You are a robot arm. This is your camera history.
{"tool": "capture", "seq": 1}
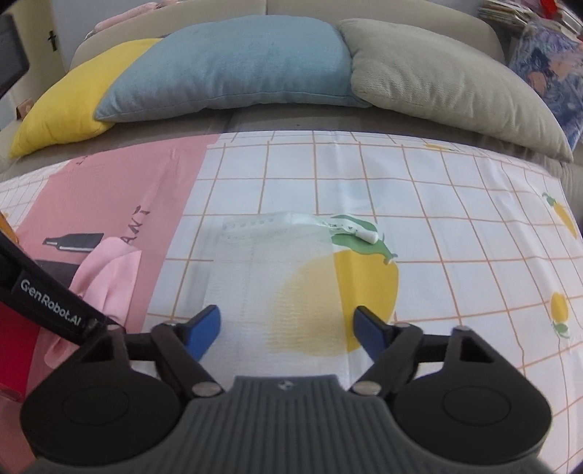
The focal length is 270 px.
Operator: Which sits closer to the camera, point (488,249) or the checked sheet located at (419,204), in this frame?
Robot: point (488,249)
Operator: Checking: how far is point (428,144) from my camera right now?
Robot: 283 mm
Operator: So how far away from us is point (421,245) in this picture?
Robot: 195 mm
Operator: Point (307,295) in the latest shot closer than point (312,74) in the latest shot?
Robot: yes
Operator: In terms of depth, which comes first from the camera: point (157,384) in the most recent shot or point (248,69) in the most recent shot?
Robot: point (157,384) in the most recent shot
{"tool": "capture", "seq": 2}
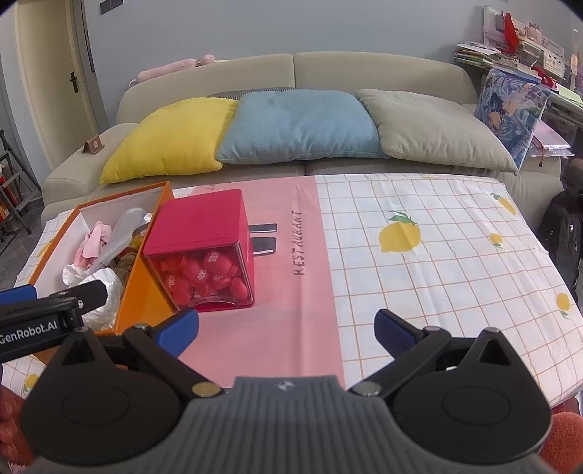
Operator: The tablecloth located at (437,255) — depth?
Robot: 397 mm
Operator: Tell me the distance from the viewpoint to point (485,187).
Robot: 536 mm
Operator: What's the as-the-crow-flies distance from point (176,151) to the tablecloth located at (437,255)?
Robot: 637 mm
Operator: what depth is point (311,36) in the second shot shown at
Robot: 1091 mm
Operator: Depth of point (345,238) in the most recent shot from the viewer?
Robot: 446 mm
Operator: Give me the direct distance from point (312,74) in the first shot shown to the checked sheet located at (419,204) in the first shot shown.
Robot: 228 mm
